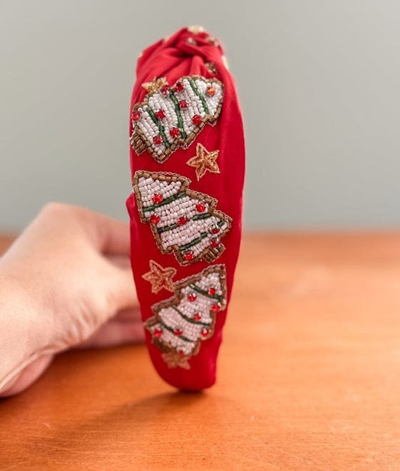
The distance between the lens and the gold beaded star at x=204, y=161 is 354 millimetres.
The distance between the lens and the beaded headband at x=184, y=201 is 358 millimetres.
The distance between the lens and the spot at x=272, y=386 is 414 millimetres.
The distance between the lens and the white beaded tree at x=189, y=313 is 379 millimetres.
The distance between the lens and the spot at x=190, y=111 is 356 millimetres.
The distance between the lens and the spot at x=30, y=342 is 387 millimetres.
